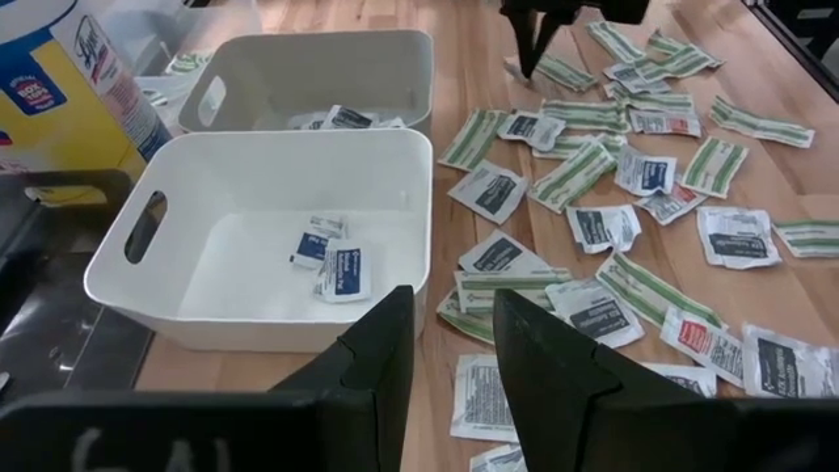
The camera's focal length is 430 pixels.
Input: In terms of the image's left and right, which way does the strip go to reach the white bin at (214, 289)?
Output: left
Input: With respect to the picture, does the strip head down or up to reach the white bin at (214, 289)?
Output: down
